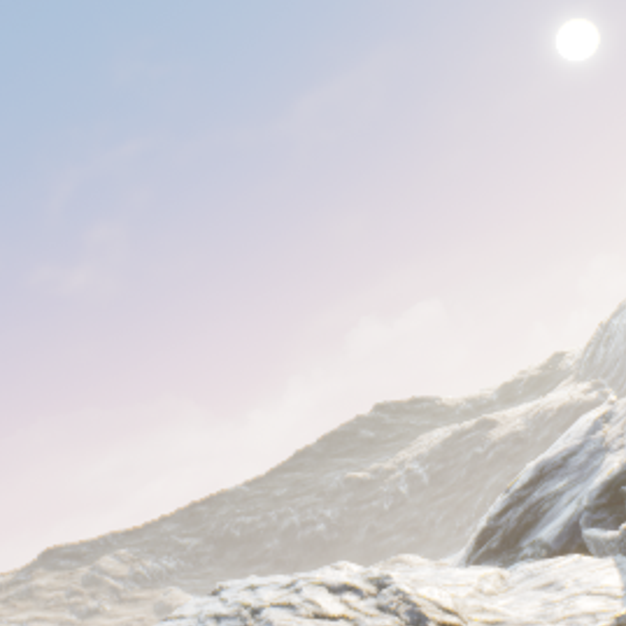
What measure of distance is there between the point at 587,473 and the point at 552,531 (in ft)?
11.4

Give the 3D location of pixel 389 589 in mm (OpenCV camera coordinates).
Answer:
(2215, 7751, 22215)

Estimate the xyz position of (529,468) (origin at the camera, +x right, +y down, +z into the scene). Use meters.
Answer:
(10.48, 7.32, 36.86)

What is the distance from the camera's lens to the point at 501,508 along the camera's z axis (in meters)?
36.0

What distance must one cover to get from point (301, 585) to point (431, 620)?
4.73 metres

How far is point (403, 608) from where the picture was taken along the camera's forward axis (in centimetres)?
2075

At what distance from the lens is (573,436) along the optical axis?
3587cm

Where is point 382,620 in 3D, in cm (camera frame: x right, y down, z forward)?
(185, 791, 2049)

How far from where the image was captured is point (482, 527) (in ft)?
120

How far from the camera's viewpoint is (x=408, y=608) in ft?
67.4

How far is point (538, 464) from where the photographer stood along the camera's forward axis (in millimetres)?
35265

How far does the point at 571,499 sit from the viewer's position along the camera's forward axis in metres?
31.3

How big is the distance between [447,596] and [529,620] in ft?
8.36

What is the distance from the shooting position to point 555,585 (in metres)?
22.8

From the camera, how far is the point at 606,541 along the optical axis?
24.4 metres
